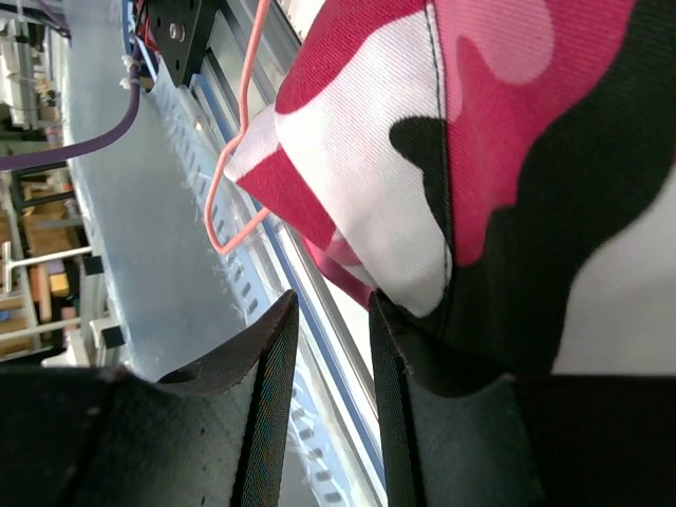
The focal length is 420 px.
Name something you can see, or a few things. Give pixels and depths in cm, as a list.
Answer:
- trousers (496, 127): 7.8 cm

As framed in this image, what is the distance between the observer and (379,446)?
17.3cm

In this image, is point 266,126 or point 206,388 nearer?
point 206,388

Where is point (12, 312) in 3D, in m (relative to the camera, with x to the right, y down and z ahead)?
(-2.524, 0.456, 3.152)

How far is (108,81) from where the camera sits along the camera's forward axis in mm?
432

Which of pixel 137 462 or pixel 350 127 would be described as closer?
pixel 137 462

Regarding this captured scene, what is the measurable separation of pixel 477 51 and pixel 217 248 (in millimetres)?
207

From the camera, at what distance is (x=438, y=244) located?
0.327 feet

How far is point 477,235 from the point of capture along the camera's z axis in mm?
91

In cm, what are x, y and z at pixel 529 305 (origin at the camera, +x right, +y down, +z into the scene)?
(4.0, 1.1, 8.6)

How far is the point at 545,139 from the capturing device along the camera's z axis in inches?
2.86

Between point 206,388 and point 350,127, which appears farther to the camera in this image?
point 350,127

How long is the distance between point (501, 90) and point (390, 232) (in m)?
0.043

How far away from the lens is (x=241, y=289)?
0.841 ft

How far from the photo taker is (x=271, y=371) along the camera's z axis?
0.298 feet

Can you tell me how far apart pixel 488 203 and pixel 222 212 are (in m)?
0.201

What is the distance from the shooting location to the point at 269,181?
0.122 metres

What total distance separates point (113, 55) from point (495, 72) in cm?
44.1
